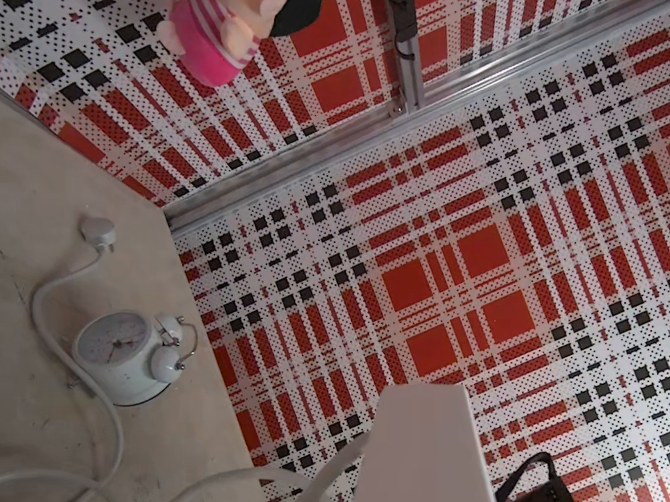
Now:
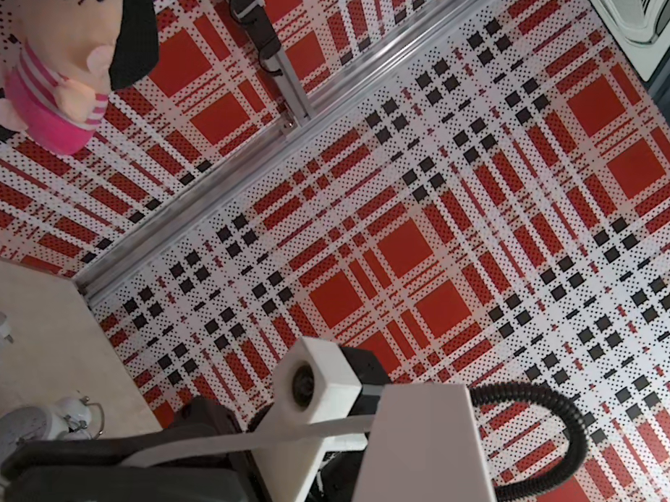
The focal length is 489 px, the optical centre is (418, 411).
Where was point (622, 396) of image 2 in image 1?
[666, 439]
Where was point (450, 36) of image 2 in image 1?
[566, 60]
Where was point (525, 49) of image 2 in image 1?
[636, 89]
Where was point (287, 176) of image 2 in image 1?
[384, 157]
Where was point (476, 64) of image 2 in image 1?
[586, 92]
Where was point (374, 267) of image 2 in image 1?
[450, 262]
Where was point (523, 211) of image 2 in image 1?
[604, 241]
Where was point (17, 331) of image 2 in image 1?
[117, 242]
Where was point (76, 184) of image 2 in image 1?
[192, 119]
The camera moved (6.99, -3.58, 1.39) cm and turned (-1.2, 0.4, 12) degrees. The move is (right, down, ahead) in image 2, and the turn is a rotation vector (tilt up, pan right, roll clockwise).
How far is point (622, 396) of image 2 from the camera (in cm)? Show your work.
Match in image 1: (666, 439)
Lens distortion: small
Without the rotation = (666, 439) rotated by (1.2, -0.4, -12) degrees = (661, 377)
Disparity in x = 661 - 622 = 39 px
Pixels from centre = 661 - 418 = 243 px
Depth = (focal length × move right - pixels from centre × move ahead) / disparity = (489 × 6.99 - 243 × 1.39) / 39 = (3418.11 - 337.77) / 39 = 3080.34 / 39 = 79.0 cm
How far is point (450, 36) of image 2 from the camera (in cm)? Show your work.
Match in image 1: (566, 60)
Lens distortion: small, but non-square pixels can throw off triangulation
Depth ≈ 80.2 cm
